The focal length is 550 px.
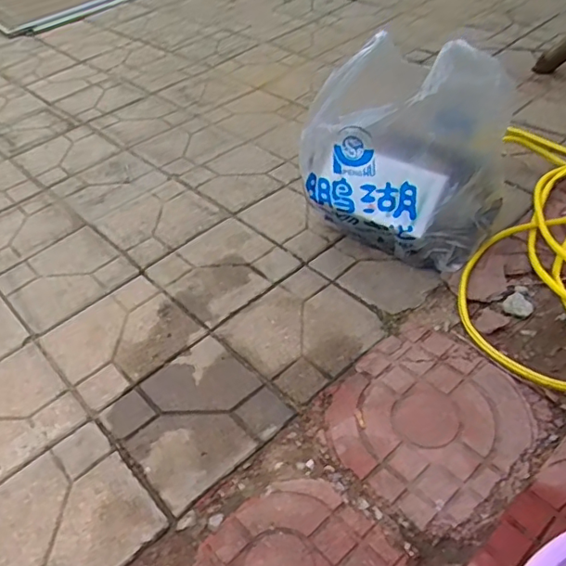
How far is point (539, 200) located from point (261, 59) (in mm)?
1131

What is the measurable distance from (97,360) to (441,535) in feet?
2.02

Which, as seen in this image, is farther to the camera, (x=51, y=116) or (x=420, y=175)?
(x=51, y=116)

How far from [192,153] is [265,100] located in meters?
0.32

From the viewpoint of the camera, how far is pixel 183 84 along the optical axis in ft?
5.74

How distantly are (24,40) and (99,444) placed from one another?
1.95 metres

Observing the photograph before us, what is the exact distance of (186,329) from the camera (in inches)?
38.98

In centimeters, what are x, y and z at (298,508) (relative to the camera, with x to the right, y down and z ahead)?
(2.0, 30.0, 73.5)

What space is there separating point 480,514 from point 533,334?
0.33 meters

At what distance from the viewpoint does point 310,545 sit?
2.293 ft

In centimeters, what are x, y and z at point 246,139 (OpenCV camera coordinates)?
(-9.8, -38.2, 147.5)

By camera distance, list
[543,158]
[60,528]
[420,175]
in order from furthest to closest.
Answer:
[543,158], [420,175], [60,528]

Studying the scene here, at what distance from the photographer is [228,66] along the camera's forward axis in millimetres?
1835

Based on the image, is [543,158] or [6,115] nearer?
[543,158]

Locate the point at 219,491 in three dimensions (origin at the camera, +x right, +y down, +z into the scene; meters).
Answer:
(-0.089, 0.291, 0.771)

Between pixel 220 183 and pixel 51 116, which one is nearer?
pixel 220 183

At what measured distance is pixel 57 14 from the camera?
2.38 m

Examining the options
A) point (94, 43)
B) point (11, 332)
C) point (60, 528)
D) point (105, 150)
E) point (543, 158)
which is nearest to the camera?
point (60, 528)

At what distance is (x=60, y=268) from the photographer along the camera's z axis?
1.14 m

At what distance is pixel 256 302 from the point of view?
101.5 cm

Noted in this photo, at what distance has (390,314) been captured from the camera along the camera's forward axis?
963mm

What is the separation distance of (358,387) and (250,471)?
8.30 inches

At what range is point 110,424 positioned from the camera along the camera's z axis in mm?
866
